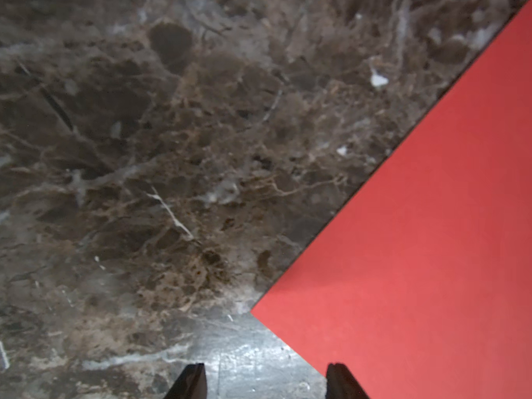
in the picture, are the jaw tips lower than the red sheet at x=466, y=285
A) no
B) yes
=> B)
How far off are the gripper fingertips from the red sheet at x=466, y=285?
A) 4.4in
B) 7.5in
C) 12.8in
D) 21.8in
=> A)
